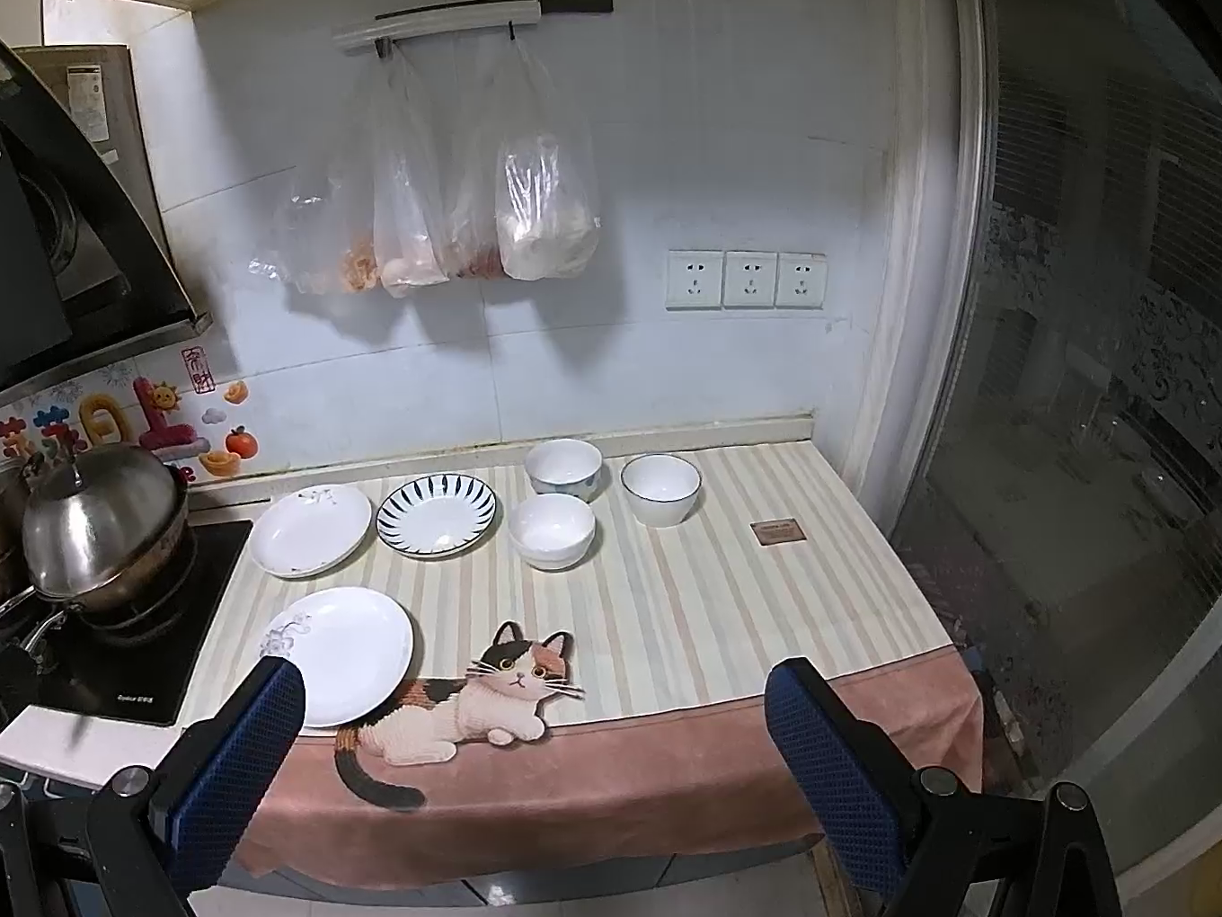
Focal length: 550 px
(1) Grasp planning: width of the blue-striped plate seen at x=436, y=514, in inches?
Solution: My estimate is 7.3 in.
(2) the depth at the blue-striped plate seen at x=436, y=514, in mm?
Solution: The depth is 837 mm.
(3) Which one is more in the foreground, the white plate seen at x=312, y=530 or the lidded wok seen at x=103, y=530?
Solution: Going with the lidded wok.
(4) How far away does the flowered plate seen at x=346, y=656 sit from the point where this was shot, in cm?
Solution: The flowered plate seen at x=346, y=656 sits about 63.2 cm away.
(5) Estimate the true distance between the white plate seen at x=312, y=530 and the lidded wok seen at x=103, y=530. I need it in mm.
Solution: Straight line: 338 mm.
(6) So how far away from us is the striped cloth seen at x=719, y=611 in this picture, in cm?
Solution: The striped cloth seen at x=719, y=611 sits about 64.6 cm away.
